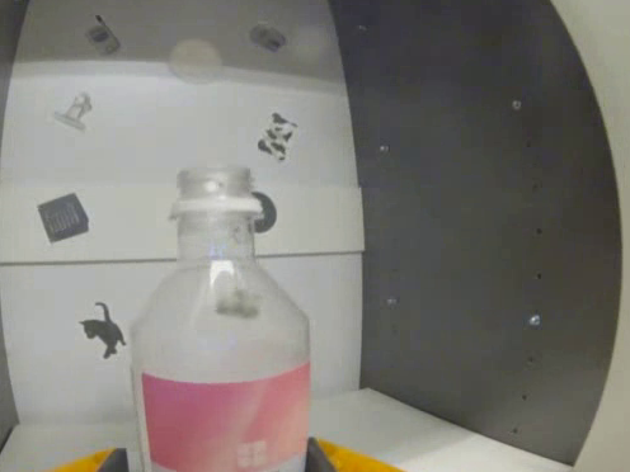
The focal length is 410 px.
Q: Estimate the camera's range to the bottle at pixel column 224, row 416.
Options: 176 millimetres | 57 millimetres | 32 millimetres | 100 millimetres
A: 100 millimetres
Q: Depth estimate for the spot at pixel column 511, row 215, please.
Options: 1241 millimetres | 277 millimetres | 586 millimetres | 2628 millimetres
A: 277 millimetres
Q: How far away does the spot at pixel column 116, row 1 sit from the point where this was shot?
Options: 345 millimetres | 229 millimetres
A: 345 millimetres
